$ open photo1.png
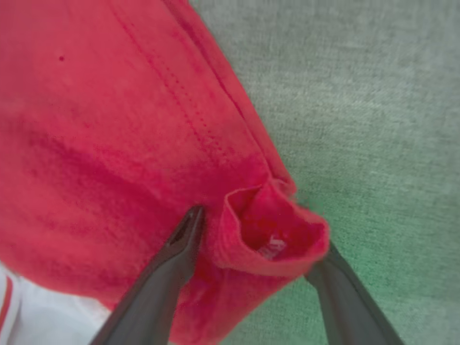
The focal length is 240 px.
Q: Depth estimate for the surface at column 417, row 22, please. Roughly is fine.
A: Maybe 7 cm.
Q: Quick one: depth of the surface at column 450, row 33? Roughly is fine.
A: The surface at column 450, row 33 sits about 7 cm away.
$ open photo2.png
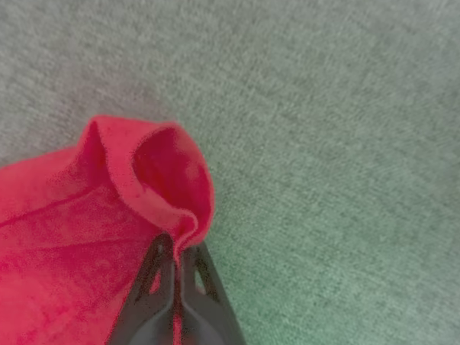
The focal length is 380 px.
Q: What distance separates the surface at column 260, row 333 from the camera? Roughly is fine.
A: About 12 cm.
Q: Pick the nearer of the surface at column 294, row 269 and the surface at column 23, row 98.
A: The surface at column 23, row 98, I think.
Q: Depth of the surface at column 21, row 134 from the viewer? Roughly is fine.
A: It's roughly 10 cm from the lens.
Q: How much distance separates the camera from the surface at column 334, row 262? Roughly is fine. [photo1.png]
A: Close to 7 cm.
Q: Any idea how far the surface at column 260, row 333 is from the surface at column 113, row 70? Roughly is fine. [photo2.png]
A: Roughly 9 cm.
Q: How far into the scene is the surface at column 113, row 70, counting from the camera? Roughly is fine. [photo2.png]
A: Its depth is about 10 cm.
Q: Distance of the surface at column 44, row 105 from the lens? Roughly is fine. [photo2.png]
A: The camera is 10 cm from the surface at column 44, row 105.
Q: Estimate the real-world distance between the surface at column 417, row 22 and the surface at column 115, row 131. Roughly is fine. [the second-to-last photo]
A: It's about 11 cm.
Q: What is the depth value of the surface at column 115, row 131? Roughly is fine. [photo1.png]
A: 9 cm or so.
